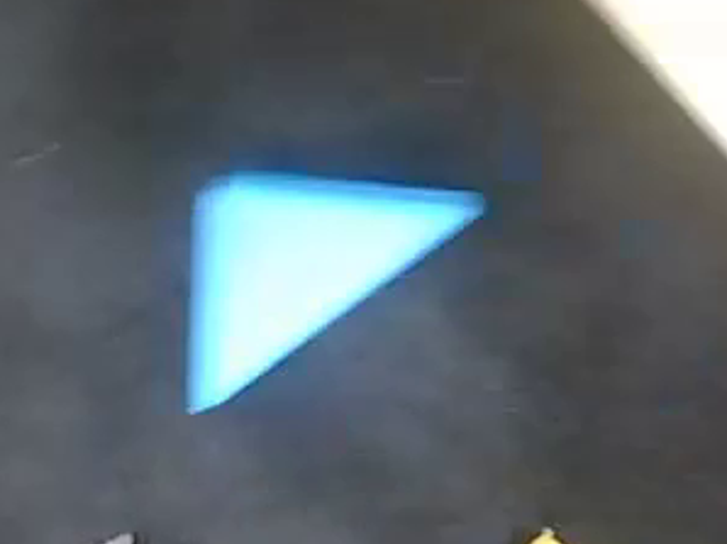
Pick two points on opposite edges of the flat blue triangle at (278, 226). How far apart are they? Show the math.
True span: about 2.6 cm
Endpoints: (240, 173), (343, 315)
Span in the image = sqrt((343 - 240)^2 + (315 - 173)^2) = 175 px
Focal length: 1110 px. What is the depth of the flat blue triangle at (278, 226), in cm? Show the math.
Depth = focal length * true span / span in the image = 1110 * 2.6 / 175 = 16.5 cm
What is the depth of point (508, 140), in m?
0.156
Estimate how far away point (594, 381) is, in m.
0.169
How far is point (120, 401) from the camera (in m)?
0.176
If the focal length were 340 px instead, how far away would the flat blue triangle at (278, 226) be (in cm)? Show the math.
Depth = focal length * true span / span in the image = 340 * 2.6 / 175 = 5.1 cm
